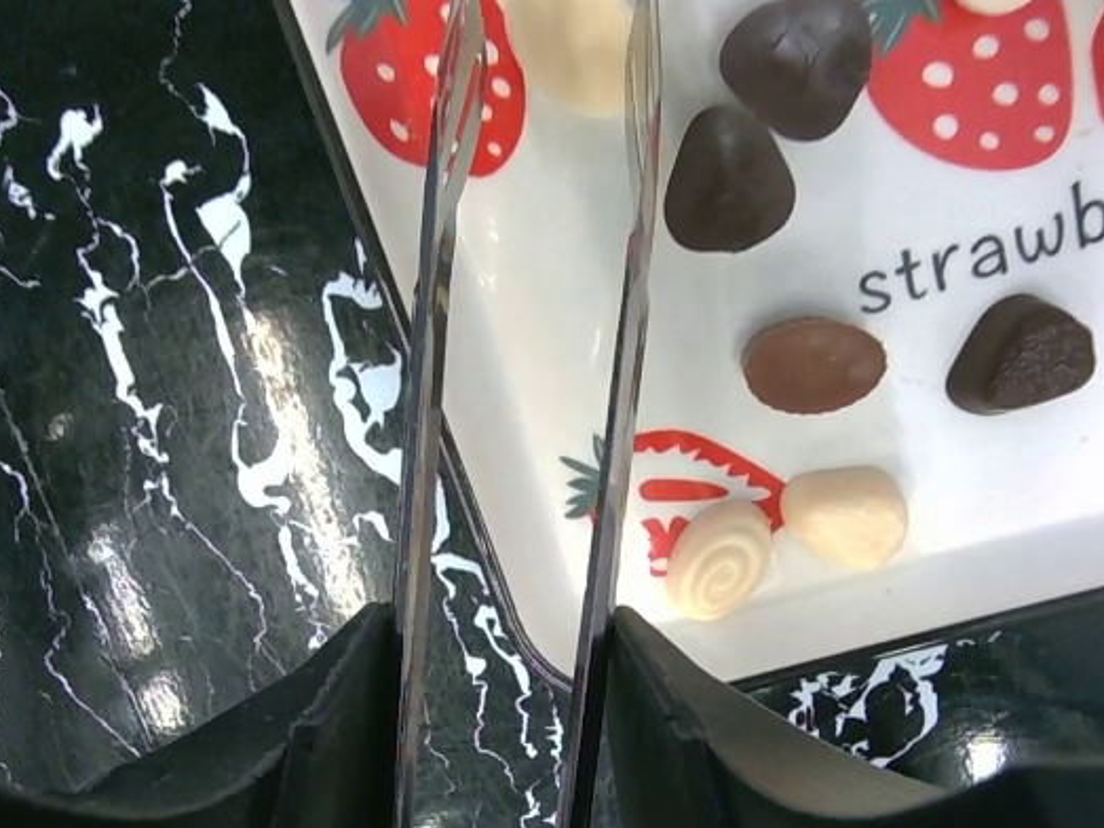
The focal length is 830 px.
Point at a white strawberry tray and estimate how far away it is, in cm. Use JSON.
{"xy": [997, 167], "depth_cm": 21.1}
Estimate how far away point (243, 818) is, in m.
0.064
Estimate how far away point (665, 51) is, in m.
0.208
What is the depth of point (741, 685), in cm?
25.7
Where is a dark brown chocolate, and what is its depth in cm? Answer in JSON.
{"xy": [815, 364], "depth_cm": 21.6}
